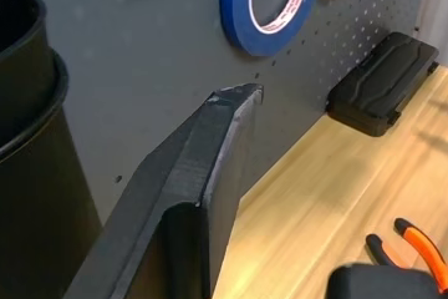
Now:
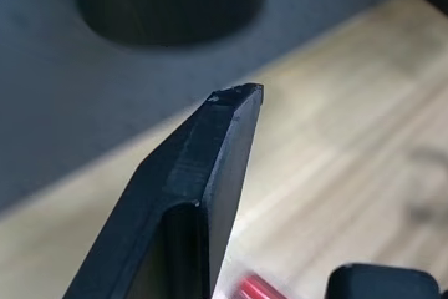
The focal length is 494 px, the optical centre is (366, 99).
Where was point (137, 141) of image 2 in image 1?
out of view
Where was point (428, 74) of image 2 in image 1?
[355, 201]
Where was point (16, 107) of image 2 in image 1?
out of view
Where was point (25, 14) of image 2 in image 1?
out of view
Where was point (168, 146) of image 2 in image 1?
on the gripper
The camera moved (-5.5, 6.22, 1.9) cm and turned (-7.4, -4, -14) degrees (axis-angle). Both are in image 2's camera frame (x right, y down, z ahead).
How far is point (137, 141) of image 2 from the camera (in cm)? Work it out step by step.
In image 1: out of view, so can't triangulate
Depth by eye ≈ 35.5 cm
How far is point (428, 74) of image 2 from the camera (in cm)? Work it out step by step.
In image 1: (355, 201)
Lens distortion: small
With the camera's turn undone = (355, 201) rotated by (7.4, 4, 14) degrees = (373, 135)
Disparity in y = 135 − 74 = 61 px
Pixels from centre = 135 − 99 = 36 px
Depth = (focal length × move down − pixels from centre × move ahead) ÷ disparity = (494 × 6.22 − 36 × 1.9) ÷ 61 = (3072.68 − 68.4) ÷ 61 = 3004.28 ÷ 61 = 49.3 cm
